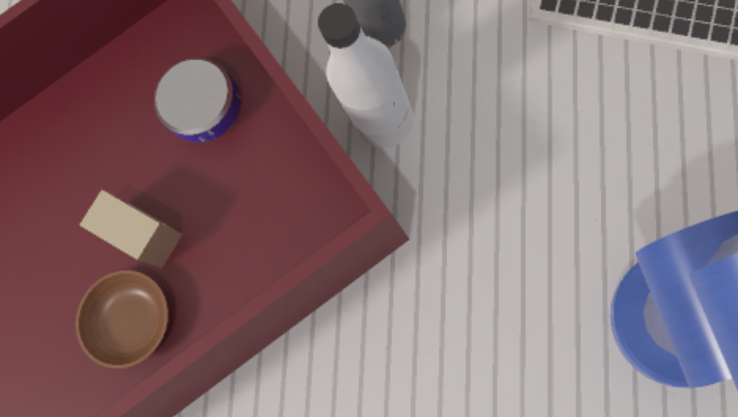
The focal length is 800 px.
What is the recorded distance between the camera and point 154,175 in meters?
0.857

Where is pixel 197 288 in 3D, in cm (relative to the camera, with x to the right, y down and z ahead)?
(-17.4, 8.1, 82.1)

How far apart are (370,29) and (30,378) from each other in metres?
0.495

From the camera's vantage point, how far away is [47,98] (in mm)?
902

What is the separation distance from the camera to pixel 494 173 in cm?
79.4

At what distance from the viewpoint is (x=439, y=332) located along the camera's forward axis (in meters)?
0.769

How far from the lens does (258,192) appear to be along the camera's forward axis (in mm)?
832

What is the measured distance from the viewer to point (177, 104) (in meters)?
0.832

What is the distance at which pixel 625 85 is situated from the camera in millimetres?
790

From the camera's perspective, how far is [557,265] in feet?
2.504

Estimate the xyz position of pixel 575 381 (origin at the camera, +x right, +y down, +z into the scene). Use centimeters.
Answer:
(19.2, 16.1, 73.7)

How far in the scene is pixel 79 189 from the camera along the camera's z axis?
0.870 meters

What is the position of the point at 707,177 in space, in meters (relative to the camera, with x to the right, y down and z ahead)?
(0.328, -0.030, 0.756)
